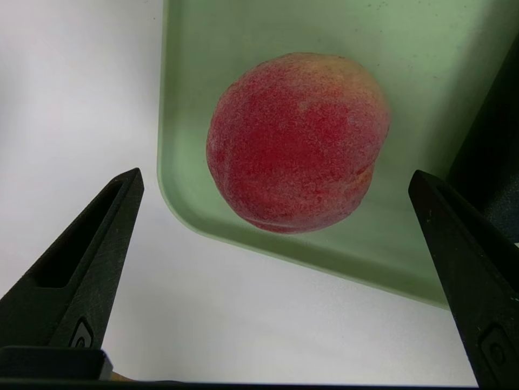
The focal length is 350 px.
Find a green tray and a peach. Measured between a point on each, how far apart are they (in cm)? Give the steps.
Green tray: pixel (430, 45), depth ≈ 14.5 cm
Peach: pixel (300, 122), depth ≈ 10.8 cm
Offset in the image plane ≈ 7.3 cm
Depth offset = 14.5 - 10.8 = 3.7 cm
Straight-line distance = sqrt(offset in the image plane^2 + depth offset^2) = sqrt(7.3^2 + 3.7^2) = 8.2 cm
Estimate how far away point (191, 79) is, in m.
0.188
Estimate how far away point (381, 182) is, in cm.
17.0
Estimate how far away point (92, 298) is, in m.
0.081
